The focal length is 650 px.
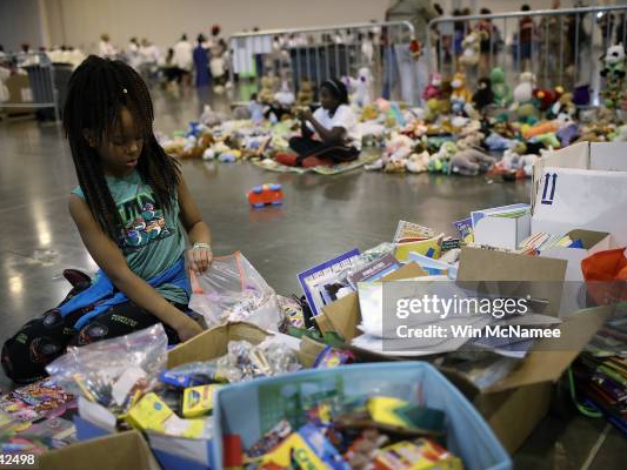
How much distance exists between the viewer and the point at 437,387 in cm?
142

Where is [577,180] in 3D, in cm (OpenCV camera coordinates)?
(102, -21, 251)

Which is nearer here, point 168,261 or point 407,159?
point 168,261

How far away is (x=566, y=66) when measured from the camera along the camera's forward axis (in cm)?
1182

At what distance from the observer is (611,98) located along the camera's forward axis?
23.0 feet

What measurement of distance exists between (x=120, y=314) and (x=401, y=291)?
98 centimetres

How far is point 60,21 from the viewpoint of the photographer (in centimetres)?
2505

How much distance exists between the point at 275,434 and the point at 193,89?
17.9 metres

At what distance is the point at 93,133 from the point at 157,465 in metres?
1.13

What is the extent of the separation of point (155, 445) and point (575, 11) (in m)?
7.13

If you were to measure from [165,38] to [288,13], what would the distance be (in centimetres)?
478

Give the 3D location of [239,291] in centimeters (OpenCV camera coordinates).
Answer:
(-28, 21, 246)

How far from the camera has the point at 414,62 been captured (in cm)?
903

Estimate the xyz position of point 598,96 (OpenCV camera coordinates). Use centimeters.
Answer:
(361, -175, 825)

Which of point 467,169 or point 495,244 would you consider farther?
point 467,169

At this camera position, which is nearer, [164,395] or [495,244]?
[164,395]

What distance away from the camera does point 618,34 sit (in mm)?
8394

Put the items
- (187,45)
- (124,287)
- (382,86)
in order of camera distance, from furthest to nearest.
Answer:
(187,45), (382,86), (124,287)

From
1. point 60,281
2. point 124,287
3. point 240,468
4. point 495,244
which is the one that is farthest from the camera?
point 60,281

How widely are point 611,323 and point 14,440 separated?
1.73m

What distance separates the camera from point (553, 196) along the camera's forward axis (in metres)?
2.58

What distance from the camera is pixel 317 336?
2.05 meters

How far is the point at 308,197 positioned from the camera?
198 inches
